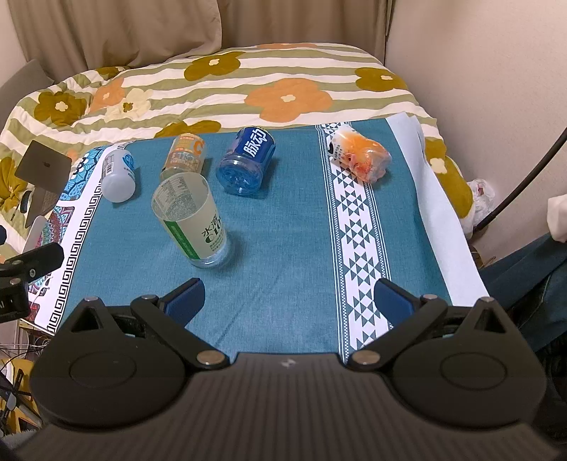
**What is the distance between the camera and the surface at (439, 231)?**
About 27.9 cm.

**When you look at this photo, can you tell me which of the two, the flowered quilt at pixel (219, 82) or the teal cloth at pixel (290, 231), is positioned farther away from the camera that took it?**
The flowered quilt.

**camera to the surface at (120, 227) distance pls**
About 35.1 cm.

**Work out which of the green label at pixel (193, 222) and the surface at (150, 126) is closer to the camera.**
The green label at pixel (193, 222).

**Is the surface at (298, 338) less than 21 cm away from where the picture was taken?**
No.

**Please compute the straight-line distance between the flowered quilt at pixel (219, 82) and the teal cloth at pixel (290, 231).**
About 83.4 cm.

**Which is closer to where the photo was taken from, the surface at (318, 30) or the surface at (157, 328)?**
The surface at (157, 328).

